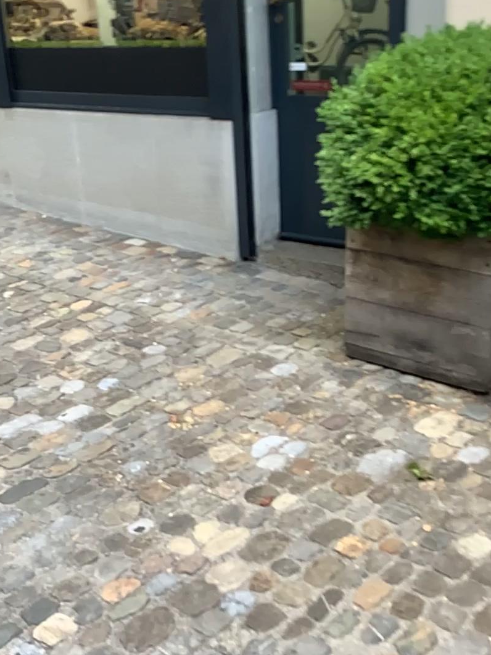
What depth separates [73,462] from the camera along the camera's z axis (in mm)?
2943

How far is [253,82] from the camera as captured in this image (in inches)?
177

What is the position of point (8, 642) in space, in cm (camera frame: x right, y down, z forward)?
(-54, 71, 218)

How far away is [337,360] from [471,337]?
53 cm

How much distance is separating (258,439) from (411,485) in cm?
52

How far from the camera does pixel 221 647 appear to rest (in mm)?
2161

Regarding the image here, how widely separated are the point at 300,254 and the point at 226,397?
1.53 m

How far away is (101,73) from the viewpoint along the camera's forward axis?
5014 mm

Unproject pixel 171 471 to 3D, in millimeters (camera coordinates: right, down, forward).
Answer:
(-221, 426, 2877)

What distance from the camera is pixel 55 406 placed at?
329cm

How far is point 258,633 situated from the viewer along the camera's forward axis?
220cm

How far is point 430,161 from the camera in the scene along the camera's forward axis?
3003 millimetres

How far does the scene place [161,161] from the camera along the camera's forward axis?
4838 millimetres

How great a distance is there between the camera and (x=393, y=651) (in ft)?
7.03

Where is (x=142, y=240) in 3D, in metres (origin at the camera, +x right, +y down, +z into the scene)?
(-0.52, -0.44, 4.97)
